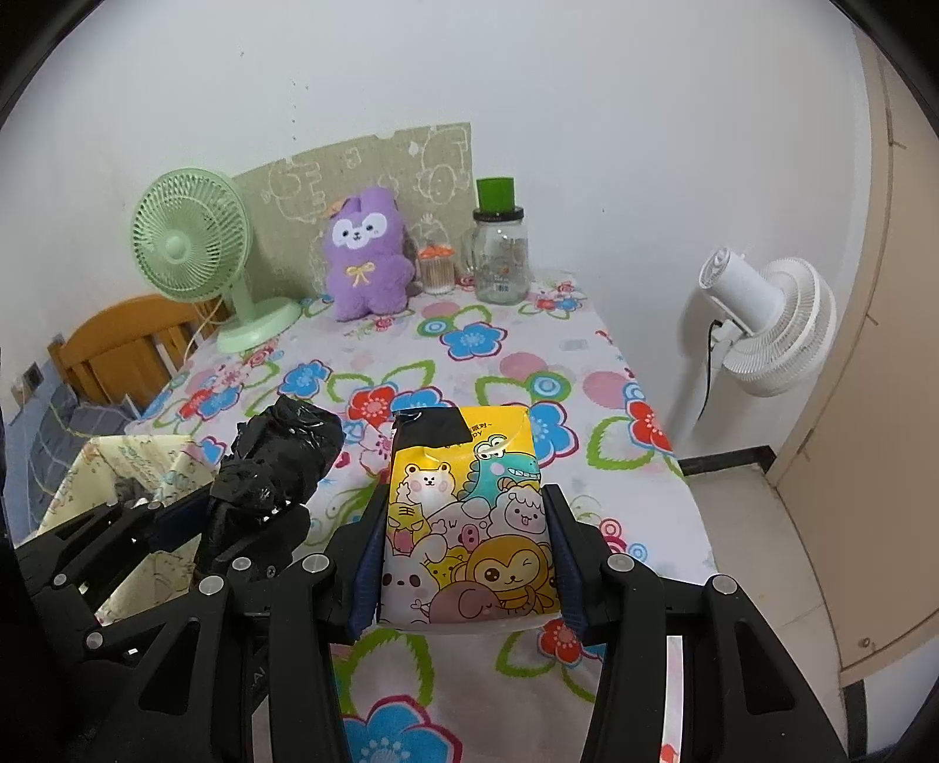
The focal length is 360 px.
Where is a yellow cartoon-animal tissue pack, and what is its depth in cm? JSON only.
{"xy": [468, 547], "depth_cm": 9.2}
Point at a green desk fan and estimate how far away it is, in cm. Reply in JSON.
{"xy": [191, 231], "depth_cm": 34.3}
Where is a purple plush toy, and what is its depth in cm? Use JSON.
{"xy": [370, 271], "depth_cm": 49.8}
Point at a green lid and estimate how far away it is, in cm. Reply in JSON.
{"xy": [497, 192], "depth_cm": 42.5}
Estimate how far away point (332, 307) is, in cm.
59.3
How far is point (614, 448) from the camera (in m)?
0.297
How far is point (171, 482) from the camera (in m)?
0.181
